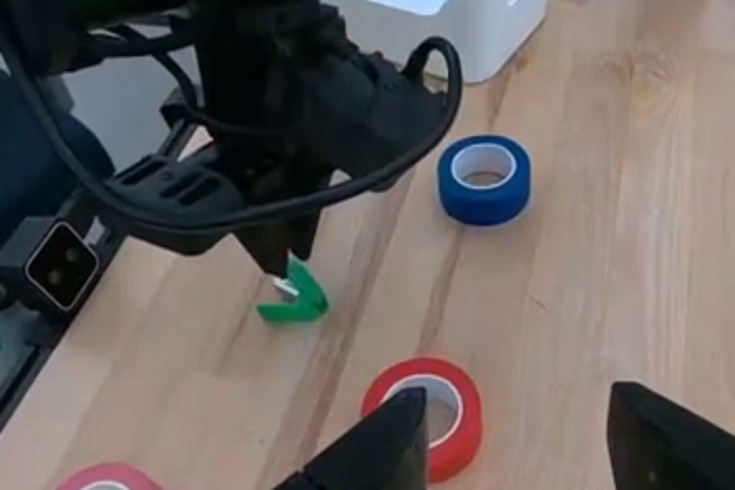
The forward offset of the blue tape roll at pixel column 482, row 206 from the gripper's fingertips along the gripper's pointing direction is 32.7 centimeters.
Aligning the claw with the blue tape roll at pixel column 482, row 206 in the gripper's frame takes 0.9 centimeters to the right and 4.2 centimeters down.
